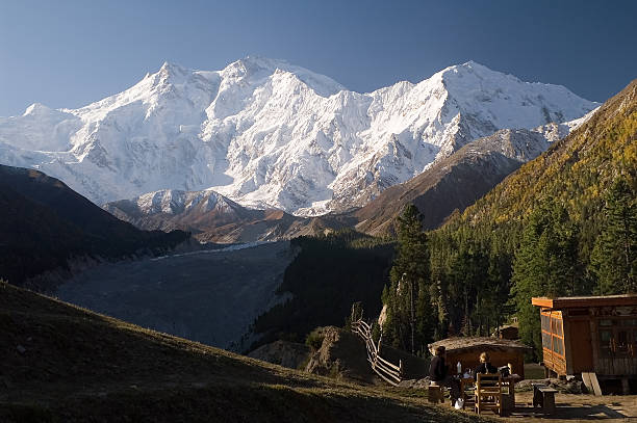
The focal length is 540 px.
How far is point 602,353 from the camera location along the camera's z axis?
2766 cm

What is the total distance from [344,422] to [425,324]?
180ft

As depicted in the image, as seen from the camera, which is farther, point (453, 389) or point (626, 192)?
point (626, 192)

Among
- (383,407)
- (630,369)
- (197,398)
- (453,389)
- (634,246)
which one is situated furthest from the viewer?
(634,246)

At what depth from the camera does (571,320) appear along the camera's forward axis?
2822cm

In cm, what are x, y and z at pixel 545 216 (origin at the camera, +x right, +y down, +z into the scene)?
(2452, 56, 5859)

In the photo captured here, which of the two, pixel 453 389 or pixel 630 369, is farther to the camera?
pixel 630 369

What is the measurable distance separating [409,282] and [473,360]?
37.4m

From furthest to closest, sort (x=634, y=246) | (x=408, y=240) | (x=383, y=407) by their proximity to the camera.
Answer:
(x=408, y=240)
(x=634, y=246)
(x=383, y=407)

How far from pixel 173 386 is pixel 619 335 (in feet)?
76.7

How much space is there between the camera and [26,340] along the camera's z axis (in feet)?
49.5

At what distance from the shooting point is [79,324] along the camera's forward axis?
1742cm

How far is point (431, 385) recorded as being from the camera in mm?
22250

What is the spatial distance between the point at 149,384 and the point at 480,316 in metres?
64.4

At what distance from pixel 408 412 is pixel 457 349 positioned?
9509mm

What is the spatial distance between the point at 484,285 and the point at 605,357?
42744mm

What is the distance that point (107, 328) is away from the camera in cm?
1872

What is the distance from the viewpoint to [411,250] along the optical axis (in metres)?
61.5

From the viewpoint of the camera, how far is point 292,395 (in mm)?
15219

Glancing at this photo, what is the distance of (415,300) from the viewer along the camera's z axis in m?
74.4

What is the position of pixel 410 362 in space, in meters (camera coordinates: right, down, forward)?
(7.11, 11.65, 41.94)

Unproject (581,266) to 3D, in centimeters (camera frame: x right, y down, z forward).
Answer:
(3531, 741, 7300)

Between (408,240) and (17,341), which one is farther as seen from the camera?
(408,240)
